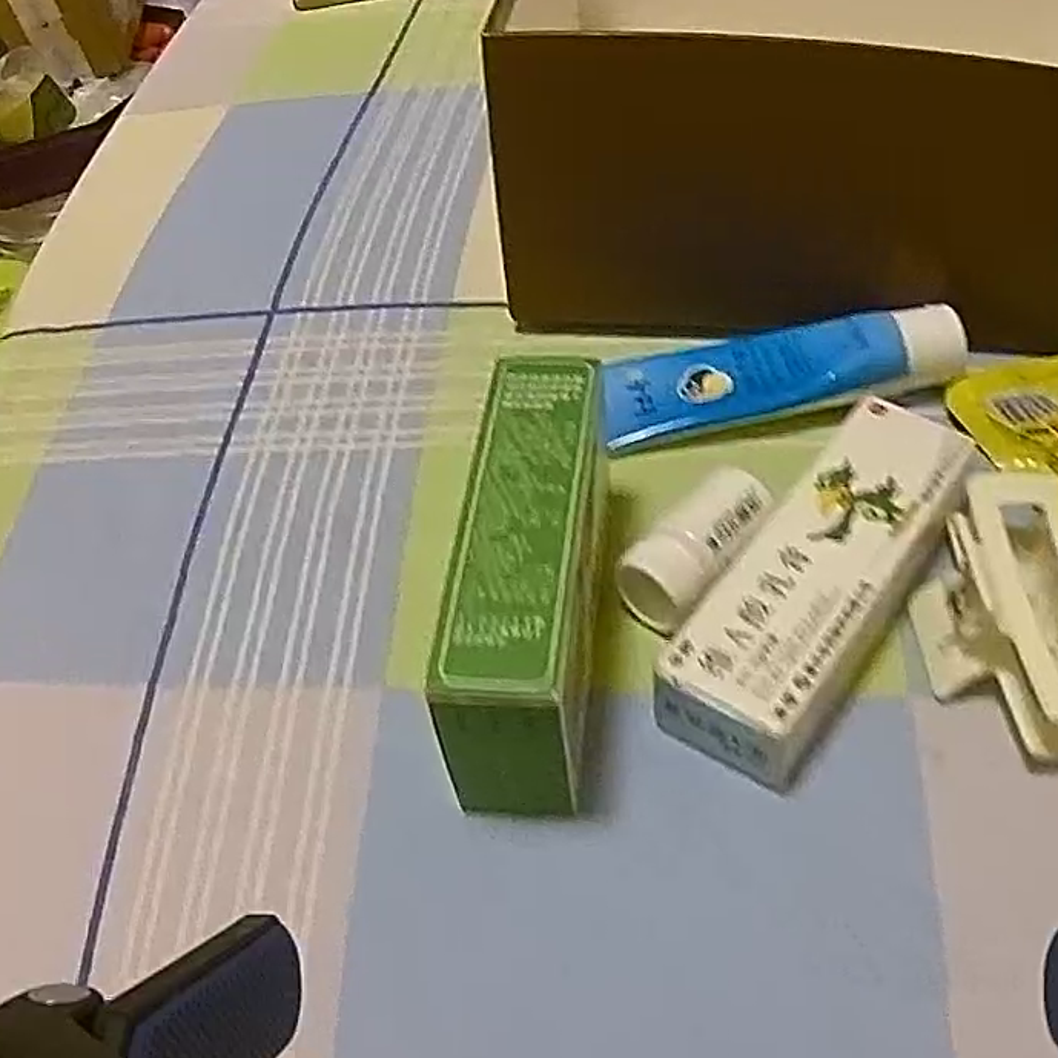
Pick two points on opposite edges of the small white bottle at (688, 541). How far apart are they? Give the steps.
Physical size ≈ 5.3 cm
Opposite edges: (632, 614), (744, 470)
Size in pixels = sqrt((744 - 632)^2 + (614 - 470)^2) = 182 px
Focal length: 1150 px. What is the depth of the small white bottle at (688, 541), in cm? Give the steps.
Depth = focal length * physical size / size in pixels = 1150 * 5.3 / 182 = 33.5 cm
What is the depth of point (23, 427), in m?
0.39
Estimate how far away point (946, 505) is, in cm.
33.2
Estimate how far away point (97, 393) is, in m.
0.39
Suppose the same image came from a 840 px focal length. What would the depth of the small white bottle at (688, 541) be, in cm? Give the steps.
Depth = focal length * physical size / size in pixels = 840 * 5.3 / 182 = 24.5 cm
